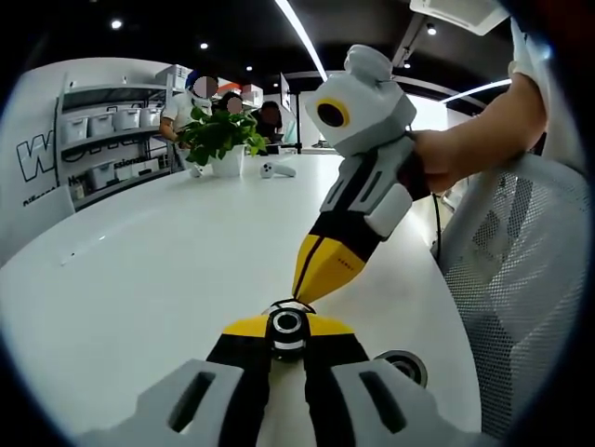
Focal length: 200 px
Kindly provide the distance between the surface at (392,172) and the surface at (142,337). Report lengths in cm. 22.4 centimeters
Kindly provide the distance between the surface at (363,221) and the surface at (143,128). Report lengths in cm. 237.8 centimeters
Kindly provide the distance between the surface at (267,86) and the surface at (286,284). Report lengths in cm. 581.4 centimeters
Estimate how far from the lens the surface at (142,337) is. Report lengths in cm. 10.7 centimeters
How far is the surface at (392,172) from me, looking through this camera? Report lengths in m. 0.107 meters
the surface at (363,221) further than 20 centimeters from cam No
